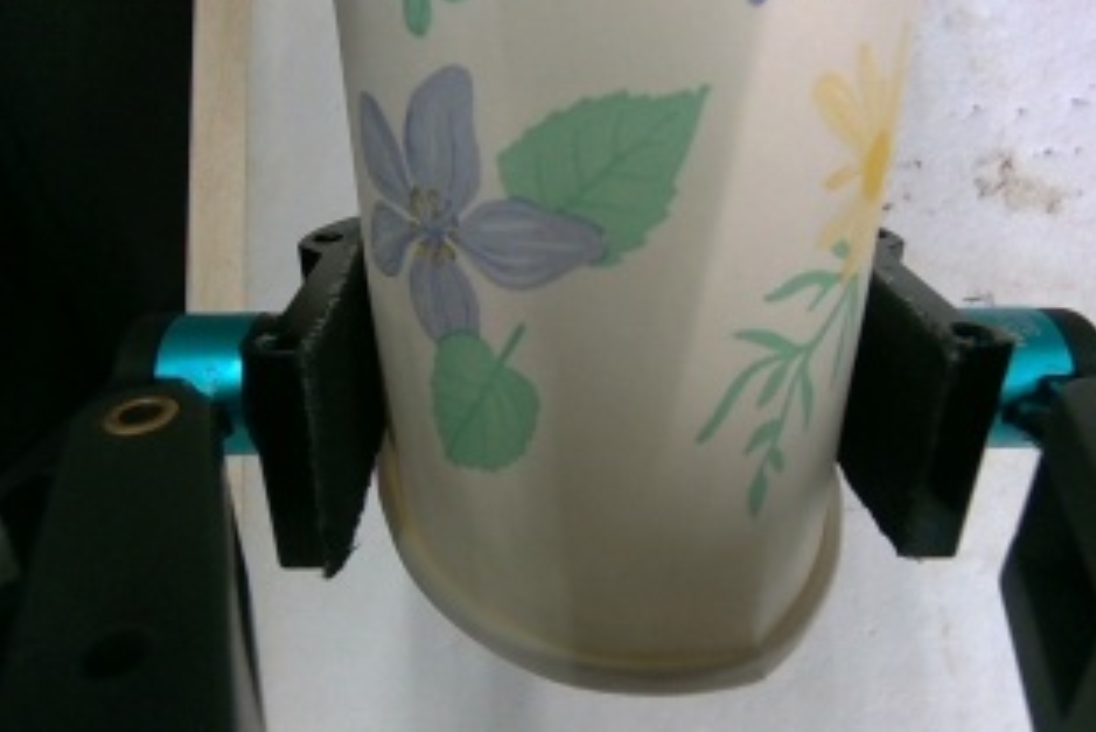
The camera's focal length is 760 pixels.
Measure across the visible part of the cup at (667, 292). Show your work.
True size ≈ 5.1 cm
Edges: (372, 292), (863, 292)
Apparent size = 863 - 372 = 491 px
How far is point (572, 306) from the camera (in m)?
0.070
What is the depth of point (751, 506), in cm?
8.0
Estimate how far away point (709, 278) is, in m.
0.068
